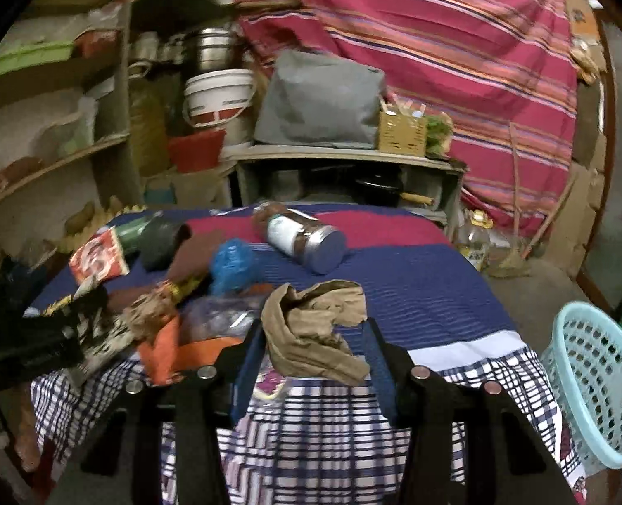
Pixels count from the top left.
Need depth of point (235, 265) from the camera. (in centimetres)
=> approximately 20.4 cm
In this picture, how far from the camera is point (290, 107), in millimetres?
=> approximately 795 mm
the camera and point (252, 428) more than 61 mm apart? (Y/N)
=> Y
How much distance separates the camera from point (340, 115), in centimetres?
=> approximately 74.0 cm
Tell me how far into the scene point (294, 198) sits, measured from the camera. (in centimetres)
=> approximately 93.3 cm
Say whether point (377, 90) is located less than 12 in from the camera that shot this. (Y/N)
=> N
